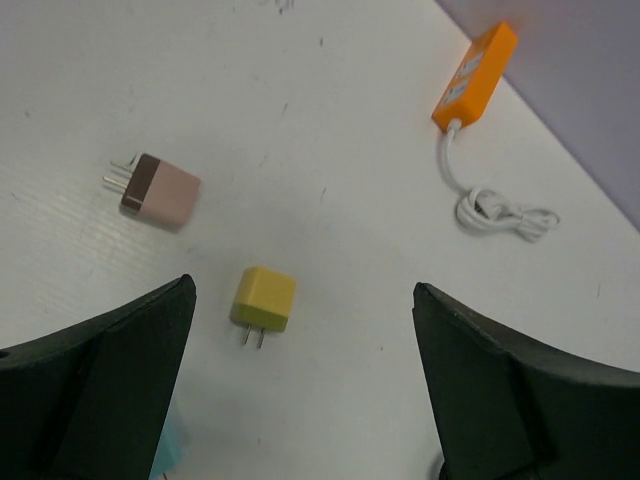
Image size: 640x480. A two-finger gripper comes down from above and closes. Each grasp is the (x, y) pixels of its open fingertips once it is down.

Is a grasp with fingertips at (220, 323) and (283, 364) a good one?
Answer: No

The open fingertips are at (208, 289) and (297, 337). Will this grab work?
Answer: Yes

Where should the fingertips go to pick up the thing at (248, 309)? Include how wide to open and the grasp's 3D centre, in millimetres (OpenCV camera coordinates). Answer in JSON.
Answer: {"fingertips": [[225, 287], [293, 309]], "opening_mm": 63, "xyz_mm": [-48, 46, 324]}

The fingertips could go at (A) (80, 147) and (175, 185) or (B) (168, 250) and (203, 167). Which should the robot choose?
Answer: B

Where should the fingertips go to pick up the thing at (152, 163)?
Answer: [[112, 177], [202, 213]]

